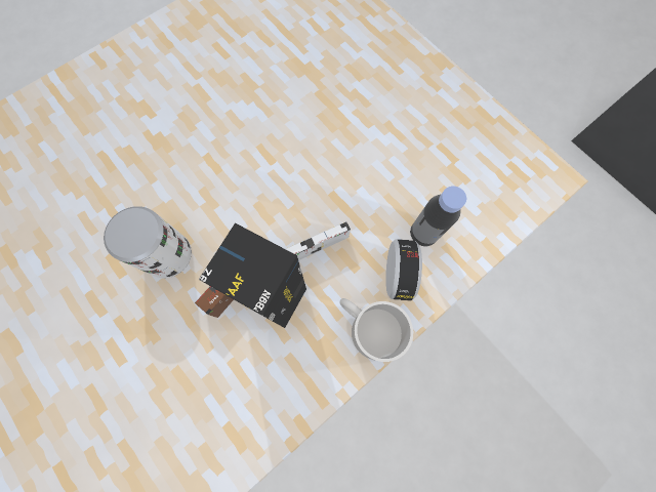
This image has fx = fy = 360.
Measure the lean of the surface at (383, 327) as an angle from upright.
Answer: Roughly 90°.
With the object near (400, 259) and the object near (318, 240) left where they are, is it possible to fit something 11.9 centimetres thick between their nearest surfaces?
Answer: No.
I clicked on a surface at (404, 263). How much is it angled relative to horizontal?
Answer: Roughly 3°.
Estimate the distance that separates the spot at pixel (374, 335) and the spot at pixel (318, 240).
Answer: Roughly 15.9 centimetres.
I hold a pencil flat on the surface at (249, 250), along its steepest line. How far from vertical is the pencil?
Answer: Roughly 90°.
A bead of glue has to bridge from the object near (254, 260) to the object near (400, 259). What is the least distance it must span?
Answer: Roughly 11.8 centimetres.
